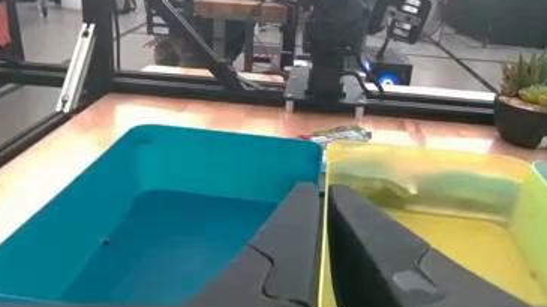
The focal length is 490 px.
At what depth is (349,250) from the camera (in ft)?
0.279

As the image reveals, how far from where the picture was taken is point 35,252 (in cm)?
32.4

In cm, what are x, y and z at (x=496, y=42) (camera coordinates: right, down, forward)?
(176.5, -87.8, 379.3)

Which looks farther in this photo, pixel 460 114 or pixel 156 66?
pixel 156 66

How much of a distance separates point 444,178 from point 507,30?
380.9 cm

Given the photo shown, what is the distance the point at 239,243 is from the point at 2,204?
23.2cm

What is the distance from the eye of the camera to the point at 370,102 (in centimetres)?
76.3

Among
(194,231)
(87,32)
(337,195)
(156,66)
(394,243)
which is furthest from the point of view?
(156,66)

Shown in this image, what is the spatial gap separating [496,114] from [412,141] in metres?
0.135

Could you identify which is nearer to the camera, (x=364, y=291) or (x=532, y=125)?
(x=364, y=291)

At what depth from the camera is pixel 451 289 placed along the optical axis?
0.207 ft

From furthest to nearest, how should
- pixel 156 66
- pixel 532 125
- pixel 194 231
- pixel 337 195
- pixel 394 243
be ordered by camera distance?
pixel 156 66, pixel 532 125, pixel 194 231, pixel 337 195, pixel 394 243

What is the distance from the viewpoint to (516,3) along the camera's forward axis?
3.680m

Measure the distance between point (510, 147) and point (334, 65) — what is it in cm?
27.6

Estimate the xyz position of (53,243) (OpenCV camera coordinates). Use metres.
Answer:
(-0.154, 0.063, 0.345)

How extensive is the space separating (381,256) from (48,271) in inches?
12.72

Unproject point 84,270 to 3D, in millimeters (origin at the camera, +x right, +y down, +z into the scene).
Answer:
(-145, 89, 379)

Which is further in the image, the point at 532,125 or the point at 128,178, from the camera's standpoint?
the point at 532,125

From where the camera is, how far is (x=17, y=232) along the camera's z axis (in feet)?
1.005

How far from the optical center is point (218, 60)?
0.756 m

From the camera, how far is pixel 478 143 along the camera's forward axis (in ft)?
2.231

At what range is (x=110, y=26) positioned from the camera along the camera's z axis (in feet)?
2.494

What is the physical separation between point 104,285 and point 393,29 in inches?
16.86
